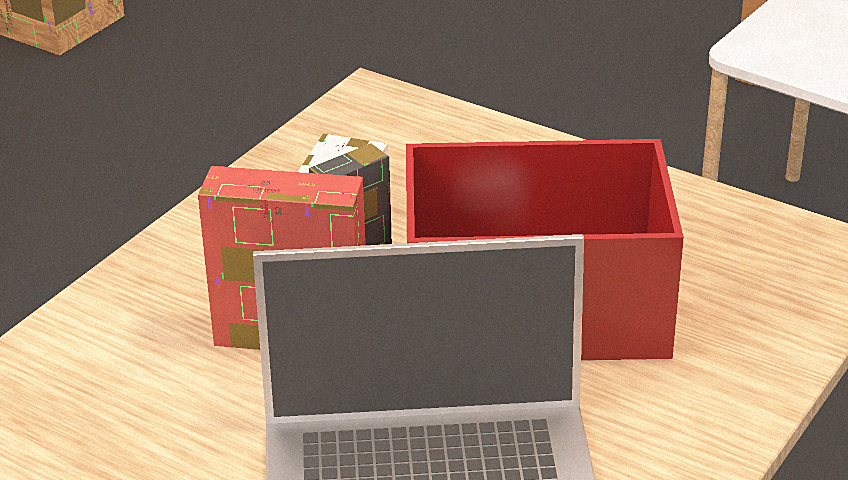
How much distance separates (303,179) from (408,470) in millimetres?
341

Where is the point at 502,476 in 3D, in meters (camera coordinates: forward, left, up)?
(1.793, -0.082, -0.246)

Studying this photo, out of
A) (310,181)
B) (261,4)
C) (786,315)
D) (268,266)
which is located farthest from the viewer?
(261,4)

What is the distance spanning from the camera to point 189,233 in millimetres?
2178

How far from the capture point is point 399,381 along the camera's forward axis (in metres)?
1.851

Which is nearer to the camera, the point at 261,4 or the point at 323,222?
the point at 323,222

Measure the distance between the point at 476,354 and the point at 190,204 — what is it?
0.556m

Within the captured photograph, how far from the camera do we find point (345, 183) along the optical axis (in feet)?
6.180

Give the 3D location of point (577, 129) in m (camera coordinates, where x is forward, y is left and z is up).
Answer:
(3.617, -0.323, 0.232)

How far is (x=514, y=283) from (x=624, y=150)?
0.995 feet

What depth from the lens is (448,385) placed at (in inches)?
73.12

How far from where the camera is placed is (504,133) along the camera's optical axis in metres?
2.362

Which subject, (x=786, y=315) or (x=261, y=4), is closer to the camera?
(x=786, y=315)

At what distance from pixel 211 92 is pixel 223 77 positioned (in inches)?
2.66

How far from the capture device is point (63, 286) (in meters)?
3.194

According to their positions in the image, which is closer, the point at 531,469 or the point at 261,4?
the point at 531,469

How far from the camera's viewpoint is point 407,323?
5.962ft

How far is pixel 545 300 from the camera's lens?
71.49 inches

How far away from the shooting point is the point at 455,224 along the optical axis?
2.084m

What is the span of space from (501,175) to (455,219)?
8.3 centimetres

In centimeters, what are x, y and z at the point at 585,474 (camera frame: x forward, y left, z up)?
(179.4, -16.8, -24.4)

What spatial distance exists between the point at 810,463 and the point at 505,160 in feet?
3.359

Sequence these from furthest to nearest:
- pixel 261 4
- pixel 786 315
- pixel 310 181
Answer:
pixel 261 4 > pixel 786 315 > pixel 310 181
